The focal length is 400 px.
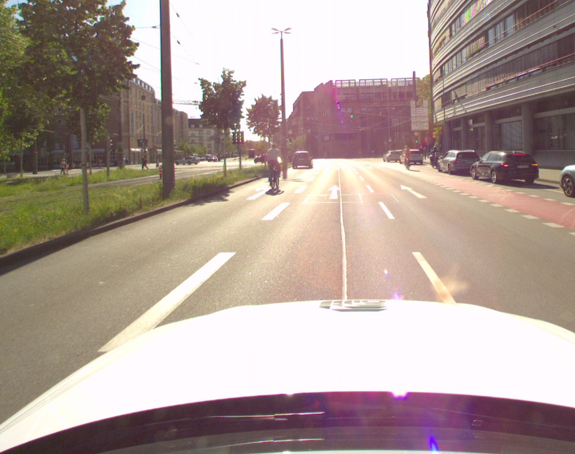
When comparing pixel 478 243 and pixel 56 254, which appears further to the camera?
pixel 56 254

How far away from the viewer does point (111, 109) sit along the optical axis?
9844 mm

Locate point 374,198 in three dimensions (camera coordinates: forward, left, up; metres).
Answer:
(12.77, -2.83, 0.89)

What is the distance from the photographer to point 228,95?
19677mm

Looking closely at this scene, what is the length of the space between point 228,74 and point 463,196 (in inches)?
511

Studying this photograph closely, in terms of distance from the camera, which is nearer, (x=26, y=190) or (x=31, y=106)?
(x=26, y=190)

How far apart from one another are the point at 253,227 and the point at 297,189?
25.9 ft

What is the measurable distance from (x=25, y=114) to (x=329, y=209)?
137 feet

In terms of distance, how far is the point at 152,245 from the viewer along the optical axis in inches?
286

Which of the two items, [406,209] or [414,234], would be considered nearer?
[414,234]

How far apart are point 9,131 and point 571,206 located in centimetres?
4684

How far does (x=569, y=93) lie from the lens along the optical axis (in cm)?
1992

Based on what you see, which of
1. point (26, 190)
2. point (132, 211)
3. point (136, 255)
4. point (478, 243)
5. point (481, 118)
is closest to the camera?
point (478, 243)

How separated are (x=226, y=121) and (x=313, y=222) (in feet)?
42.7

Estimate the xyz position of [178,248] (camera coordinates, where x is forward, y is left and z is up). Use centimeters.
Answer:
(702, 168, -29)

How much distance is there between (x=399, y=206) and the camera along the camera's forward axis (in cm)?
1076

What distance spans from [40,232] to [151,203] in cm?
364

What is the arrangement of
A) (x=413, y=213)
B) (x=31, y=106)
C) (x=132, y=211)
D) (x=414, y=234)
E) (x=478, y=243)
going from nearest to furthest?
(x=478, y=243)
(x=414, y=234)
(x=413, y=213)
(x=132, y=211)
(x=31, y=106)

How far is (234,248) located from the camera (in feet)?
22.4

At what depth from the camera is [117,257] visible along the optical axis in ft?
21.9

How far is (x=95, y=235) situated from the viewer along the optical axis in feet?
27.3

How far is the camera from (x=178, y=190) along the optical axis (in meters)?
13.9

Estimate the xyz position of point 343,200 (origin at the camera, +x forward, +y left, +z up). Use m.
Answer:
(12.31, -1.76, 0.78)
